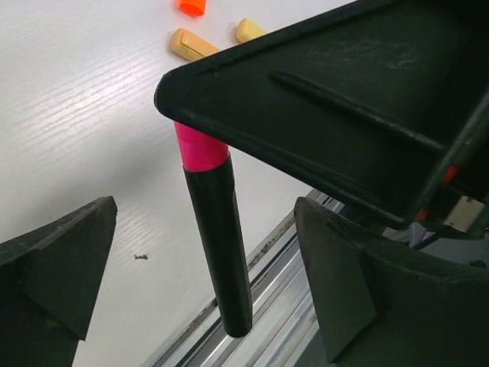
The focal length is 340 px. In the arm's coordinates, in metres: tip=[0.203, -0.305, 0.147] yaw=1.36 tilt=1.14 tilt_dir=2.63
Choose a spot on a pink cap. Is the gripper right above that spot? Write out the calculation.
Pink cap: at (204, 153)
Going straight down, the gripper lands at: (204, 202)
Gap right in the image ~ -0.019 m
Gap up in the image ~ 0.014 m
Image right, in the arm's axes = (cos(yaw), sin(yaw)) = (cos(1.36), sin(1.36)) = (0.209, 0.978)
Image up, in the arm's axes = (-sin(yaw), cos(yaw)) = (-0.978, 0.209)
Move = gap right * image right + gap up * image up = -0.019 * (0.209, 0.978) + 0.014 * (-0.978, 0.209) = (-0.018, -0.016) m
Goal = tip + move = (0.203, -0.305) + (-0.018, -0.016) = (0.185, -0.321) m
Distance to move = sqrt((-0.018)**2 + (-0.016)**2) = 0.024 m
Lined up (within 0.02 m)? 0.024 >= 0.02, so no
